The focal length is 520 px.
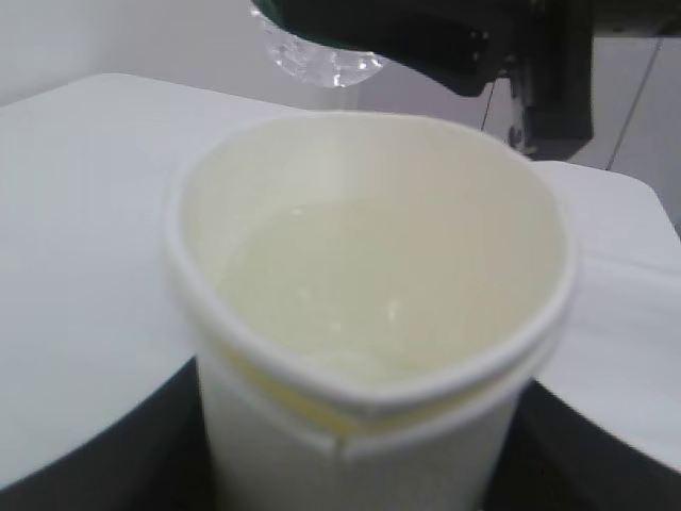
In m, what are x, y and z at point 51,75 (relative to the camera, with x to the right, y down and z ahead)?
(-0.294, -0.166, 0.537)

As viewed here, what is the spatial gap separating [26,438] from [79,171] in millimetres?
240

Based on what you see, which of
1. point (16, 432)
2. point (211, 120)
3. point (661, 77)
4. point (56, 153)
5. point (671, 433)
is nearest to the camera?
point (16, 432)

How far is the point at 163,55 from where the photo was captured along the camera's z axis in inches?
27.18

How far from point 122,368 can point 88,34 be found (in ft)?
1.517

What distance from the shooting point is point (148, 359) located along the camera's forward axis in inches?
9.82

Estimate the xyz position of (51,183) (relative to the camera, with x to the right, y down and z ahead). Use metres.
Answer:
(-0.206, -0.039, 0.377)

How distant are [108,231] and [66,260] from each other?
36mm

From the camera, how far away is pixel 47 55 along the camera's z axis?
524 mm

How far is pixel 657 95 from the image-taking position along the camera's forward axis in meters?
1.579

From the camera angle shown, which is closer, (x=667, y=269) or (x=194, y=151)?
(x=667, y=269)

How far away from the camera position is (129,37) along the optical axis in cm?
62.8

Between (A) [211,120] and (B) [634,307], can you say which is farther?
(A) [211,120]

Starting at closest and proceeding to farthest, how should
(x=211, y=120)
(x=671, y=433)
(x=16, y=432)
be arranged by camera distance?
(x=16, y=432) < (x=671, y=433) < (x=211, y=120)

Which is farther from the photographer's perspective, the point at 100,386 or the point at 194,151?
the point at 194,151

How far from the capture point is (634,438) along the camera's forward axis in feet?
0.792

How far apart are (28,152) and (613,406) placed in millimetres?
434

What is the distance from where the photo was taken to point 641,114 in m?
1.617

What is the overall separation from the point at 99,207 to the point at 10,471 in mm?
200

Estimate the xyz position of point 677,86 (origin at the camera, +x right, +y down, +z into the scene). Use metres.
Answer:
(0.994, -0.447, 1.559)

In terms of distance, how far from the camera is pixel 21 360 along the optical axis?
9.46 inches

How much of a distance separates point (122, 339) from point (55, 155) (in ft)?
0.737

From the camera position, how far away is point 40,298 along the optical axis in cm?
27.6
